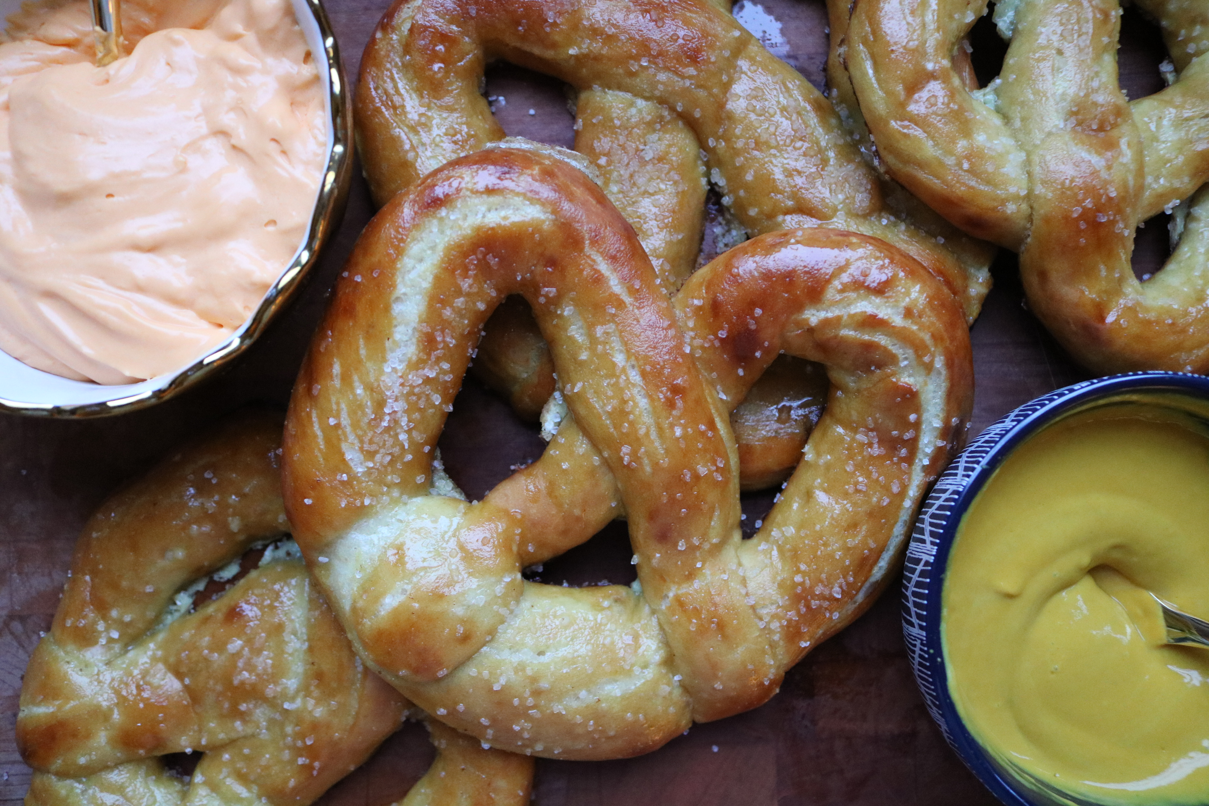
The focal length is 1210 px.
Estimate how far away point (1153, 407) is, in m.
0.238
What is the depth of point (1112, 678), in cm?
24.2
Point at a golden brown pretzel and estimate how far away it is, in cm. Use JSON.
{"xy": [607, 459], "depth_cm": 24.2}
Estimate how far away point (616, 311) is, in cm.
23.5
